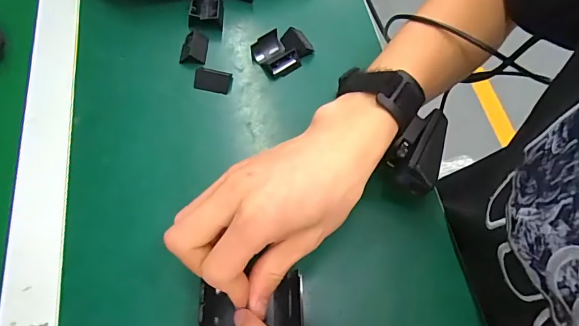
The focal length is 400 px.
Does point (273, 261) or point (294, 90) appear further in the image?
point (294, 90)

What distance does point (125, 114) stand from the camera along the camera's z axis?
14.33 inches

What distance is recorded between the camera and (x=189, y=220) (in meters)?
0.234

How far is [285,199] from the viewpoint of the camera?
0.749ft

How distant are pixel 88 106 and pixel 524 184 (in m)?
0.350

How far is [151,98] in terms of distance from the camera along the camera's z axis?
37.1cm

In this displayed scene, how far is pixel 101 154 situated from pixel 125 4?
0.587 ft

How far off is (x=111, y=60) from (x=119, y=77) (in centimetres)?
2.6

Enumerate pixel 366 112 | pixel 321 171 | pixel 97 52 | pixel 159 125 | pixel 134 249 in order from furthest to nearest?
pixel 97 52 > pixel 159 125 > pixel 134 249 > pixel 366 112 > pixel 321 171

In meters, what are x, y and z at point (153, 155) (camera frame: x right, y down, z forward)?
(-0.115, -0.006, 0.342)

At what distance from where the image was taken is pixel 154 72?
15.34 inches

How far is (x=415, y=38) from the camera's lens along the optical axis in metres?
0.305

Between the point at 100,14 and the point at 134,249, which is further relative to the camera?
the point at 100,14

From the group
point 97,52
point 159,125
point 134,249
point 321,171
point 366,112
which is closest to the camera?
point 321,171

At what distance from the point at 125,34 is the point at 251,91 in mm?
149

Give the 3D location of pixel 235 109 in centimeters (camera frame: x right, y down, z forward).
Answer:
(-4.9, -4.8, 36.8)

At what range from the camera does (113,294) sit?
292 mm

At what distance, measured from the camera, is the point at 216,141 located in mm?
350

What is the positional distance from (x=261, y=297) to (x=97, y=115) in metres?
0.229

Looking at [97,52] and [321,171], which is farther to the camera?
[97,52]

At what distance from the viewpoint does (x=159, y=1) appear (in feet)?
1.379

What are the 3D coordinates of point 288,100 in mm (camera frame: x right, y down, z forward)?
(-1, -59, 379)

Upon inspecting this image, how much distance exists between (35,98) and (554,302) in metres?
0.420
